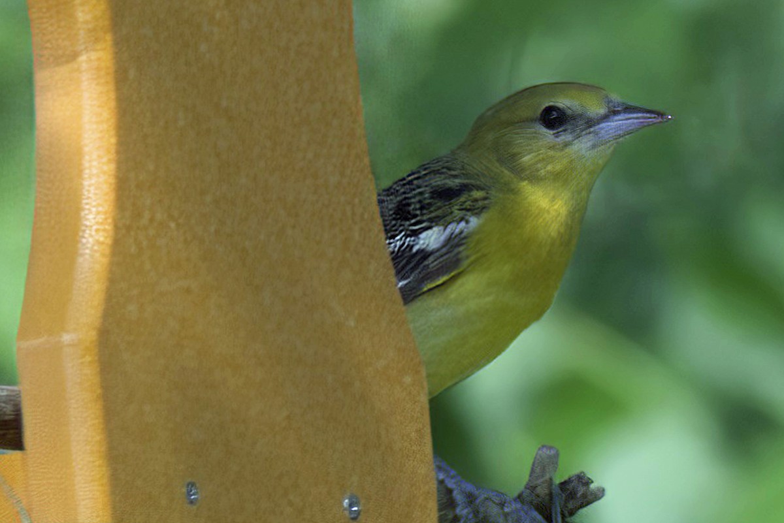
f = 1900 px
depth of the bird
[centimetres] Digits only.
35.0
